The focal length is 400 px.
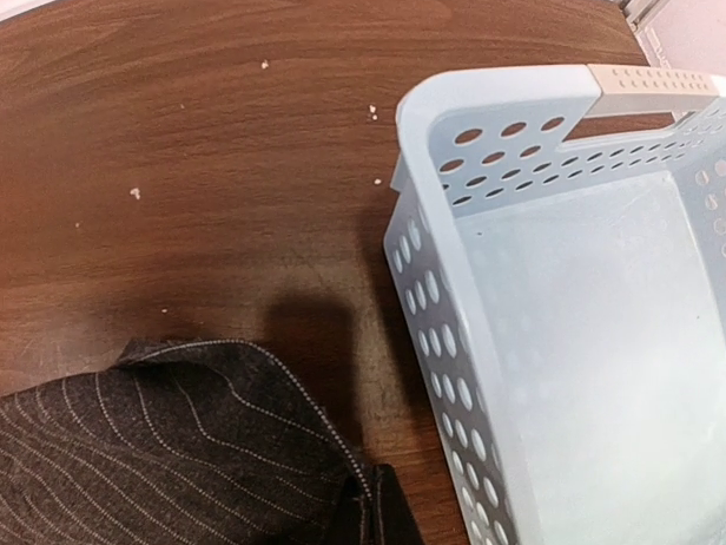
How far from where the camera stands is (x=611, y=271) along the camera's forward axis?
171 millimetres

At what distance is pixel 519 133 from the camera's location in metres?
0.103

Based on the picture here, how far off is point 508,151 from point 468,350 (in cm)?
7.0

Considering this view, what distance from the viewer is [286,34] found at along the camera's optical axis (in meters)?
0.179

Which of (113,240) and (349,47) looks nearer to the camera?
(113,240)

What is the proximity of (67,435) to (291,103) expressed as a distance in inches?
6.70

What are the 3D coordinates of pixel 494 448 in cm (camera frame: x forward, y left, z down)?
(7.0, -2.6, 3.4)

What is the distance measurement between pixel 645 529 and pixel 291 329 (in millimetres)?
212

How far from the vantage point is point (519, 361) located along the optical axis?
157 mm

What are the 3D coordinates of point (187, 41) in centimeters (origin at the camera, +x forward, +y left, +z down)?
(17.2, 9.2, -12.1)

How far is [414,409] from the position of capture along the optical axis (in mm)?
149

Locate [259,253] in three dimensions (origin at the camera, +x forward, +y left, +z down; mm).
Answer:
(155, 41, -8)

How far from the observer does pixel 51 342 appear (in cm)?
13.5

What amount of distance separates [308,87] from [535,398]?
0.173m

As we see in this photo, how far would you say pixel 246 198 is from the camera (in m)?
0.159

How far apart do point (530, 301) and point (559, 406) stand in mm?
49

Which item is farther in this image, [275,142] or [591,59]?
[591,59]

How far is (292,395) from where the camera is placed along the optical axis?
0.135 m

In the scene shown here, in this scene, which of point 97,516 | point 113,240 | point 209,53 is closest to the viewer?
point 97,516

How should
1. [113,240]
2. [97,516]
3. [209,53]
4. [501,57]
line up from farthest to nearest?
[501,57] > [209,53] > [113,240] > [97,516]

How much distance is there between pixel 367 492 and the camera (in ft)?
0.258

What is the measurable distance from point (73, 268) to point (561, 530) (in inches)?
9.77

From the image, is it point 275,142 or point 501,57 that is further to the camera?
point 501,57
